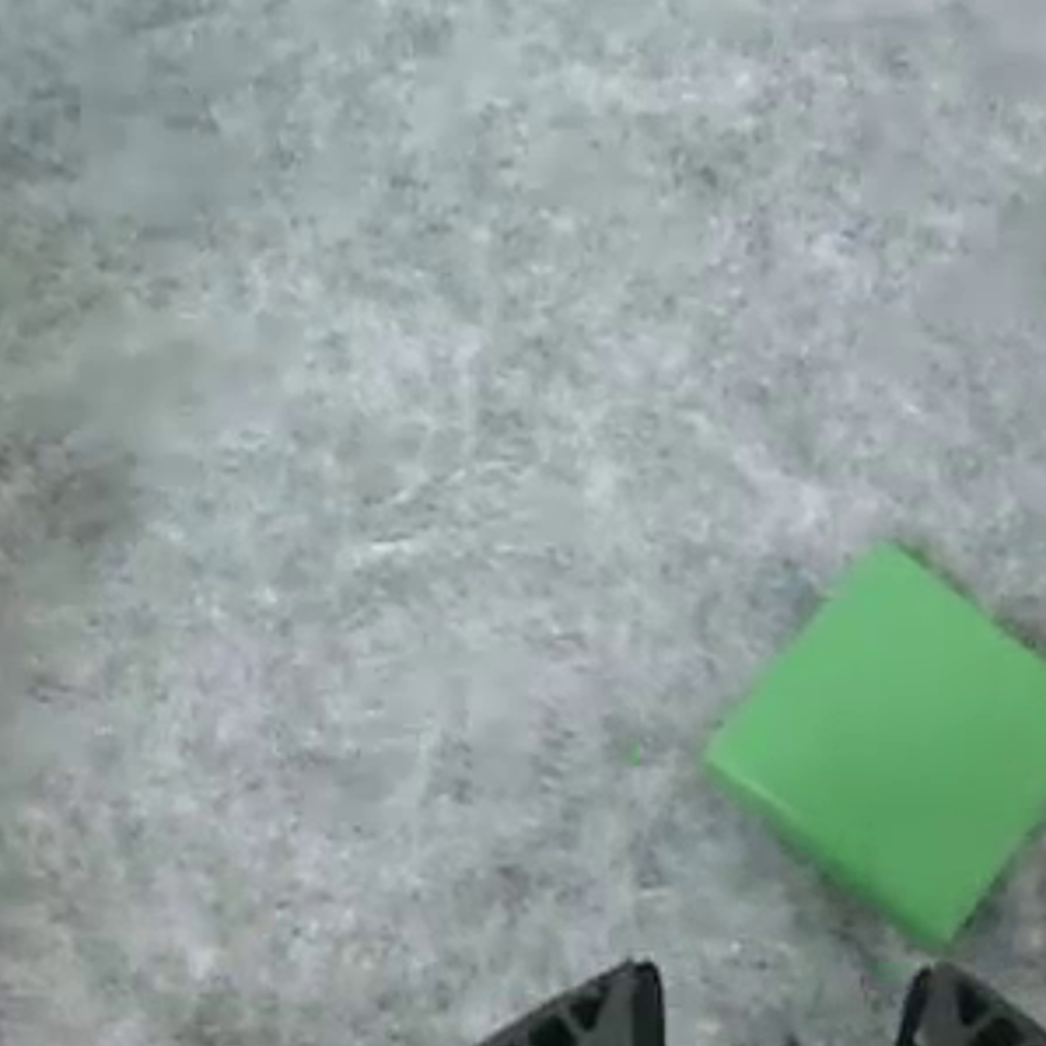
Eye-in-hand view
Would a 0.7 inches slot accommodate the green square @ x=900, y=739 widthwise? No.
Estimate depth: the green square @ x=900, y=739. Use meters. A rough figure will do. About 0.19 meters.
